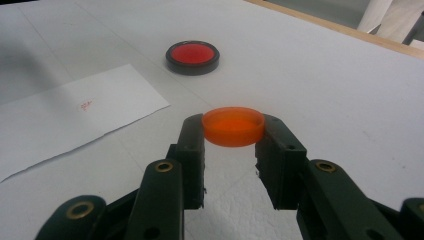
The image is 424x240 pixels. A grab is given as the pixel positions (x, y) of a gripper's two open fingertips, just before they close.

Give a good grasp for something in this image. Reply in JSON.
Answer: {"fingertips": [[158, 60], [227, 59]]}

